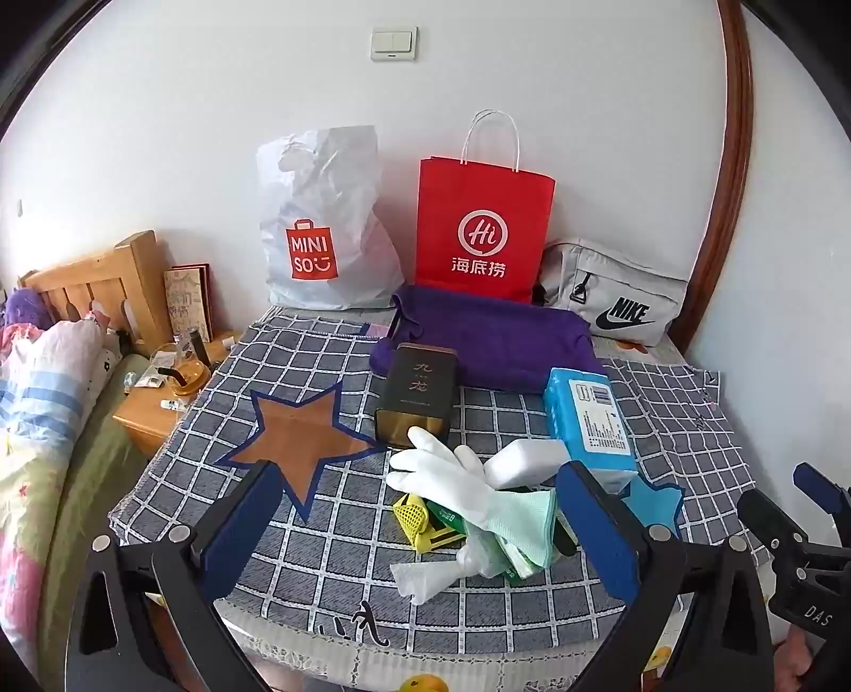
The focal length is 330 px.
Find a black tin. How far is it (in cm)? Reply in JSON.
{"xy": [418, 393], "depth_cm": 35.0}
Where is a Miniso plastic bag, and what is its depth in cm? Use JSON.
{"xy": [319, 223], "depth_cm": 44.0}
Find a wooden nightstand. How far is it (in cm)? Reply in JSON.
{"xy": [160, 393], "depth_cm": 59.8}
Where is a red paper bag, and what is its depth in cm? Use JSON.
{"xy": [482, 228], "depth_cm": 51.4}
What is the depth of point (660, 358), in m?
0.57
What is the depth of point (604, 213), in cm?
56.8
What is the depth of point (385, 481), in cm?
33.2
